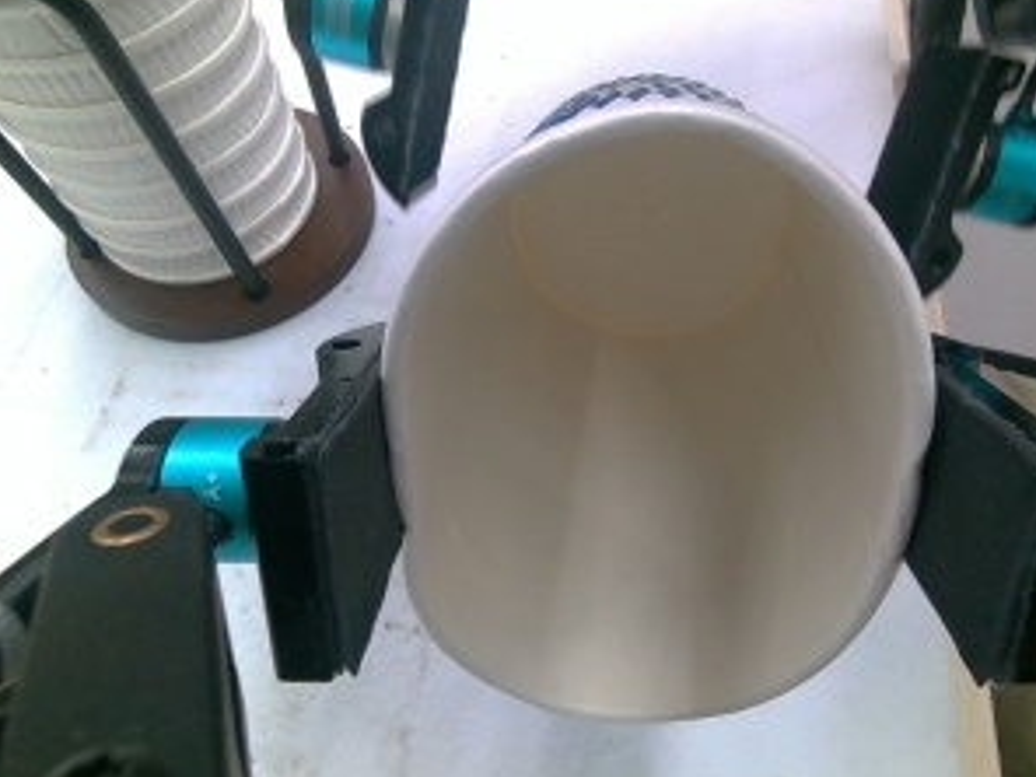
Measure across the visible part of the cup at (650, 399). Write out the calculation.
True span ≈ 6.3 cm
Opposite edges: (386, 399), (932, 399)
Span in pixels = 932 − 386 = 546 px
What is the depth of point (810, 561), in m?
0.10
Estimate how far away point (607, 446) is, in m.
0.14
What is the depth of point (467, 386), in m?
0.11
